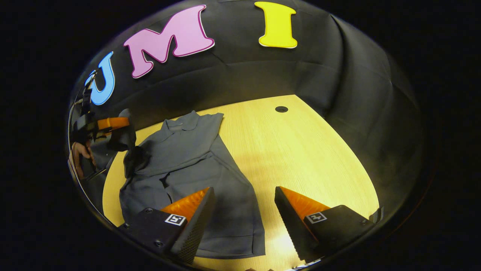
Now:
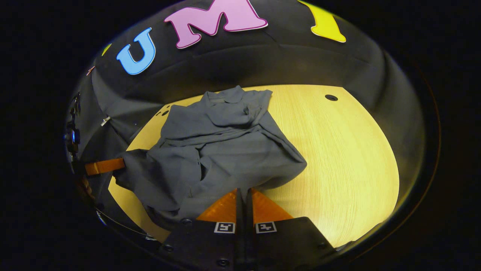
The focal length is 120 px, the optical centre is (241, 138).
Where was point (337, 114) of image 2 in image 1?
[286, 126]
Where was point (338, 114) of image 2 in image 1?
[286, 126]
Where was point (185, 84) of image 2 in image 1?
[146, 113]
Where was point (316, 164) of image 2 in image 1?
[265, 180]
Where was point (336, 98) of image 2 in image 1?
[286, 109]
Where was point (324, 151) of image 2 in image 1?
[272, 166]
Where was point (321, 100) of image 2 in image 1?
[270, 114]
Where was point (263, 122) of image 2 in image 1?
[213, 148]
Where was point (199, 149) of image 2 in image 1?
[163, 180]
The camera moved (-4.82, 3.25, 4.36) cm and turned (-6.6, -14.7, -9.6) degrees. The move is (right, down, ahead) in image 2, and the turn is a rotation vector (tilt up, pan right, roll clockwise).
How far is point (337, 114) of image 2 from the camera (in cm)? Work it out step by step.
In image 1: (286, 126)
Lens distortion: too large to triangulate
Estimated depth ≈ 28.2 cm
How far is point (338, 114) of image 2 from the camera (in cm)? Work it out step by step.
In image 1: (286, 126)
Lens distortion: too large to triangulate
Estimated depth ≈ 28.2 cm
